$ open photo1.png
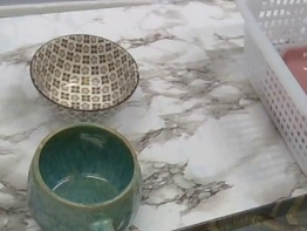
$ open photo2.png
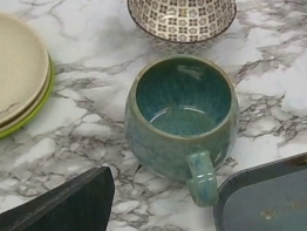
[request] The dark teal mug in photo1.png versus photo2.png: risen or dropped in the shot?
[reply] dropped
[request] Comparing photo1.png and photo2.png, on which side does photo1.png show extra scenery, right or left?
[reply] right
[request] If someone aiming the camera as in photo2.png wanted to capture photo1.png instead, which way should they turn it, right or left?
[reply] right
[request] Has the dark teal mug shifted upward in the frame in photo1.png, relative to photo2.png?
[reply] no
